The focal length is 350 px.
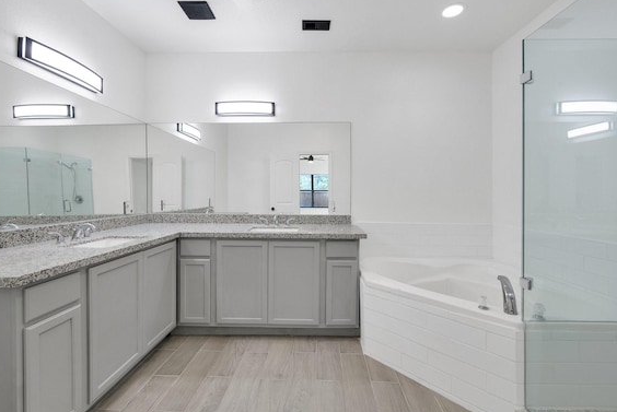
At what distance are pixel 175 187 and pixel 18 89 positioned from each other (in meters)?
1.59

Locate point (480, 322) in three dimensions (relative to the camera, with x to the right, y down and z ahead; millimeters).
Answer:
(951, 646, 1933)

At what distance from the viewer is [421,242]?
3371 mm

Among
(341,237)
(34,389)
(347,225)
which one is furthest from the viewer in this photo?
(347,225)

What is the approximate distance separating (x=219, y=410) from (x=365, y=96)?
112 inches

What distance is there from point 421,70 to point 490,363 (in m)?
2.61

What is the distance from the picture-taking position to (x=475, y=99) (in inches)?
132

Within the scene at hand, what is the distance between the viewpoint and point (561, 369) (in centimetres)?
161

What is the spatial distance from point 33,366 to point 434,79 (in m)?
3.57

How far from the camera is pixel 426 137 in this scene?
133 inches

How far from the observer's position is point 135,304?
2.19 m

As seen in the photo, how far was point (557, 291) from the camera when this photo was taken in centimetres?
166

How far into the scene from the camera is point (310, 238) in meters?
2.79

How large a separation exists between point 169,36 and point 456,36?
255cm

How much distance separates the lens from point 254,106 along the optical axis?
332cm

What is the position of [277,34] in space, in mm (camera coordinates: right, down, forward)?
(-273, -1498, 2986)

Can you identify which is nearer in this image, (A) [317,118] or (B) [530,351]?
(B) [530,351]

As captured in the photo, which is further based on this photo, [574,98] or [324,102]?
[324,102]

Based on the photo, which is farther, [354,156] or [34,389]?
[354,156]

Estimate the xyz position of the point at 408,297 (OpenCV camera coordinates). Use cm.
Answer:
(65, 60, 228)

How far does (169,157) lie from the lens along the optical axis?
3.40m

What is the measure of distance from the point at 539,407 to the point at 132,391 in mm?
2188

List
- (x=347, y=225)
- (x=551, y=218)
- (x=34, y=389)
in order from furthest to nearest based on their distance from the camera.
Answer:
(x=347, y=225) > (x=551, y=218) > (x=34, y=389)
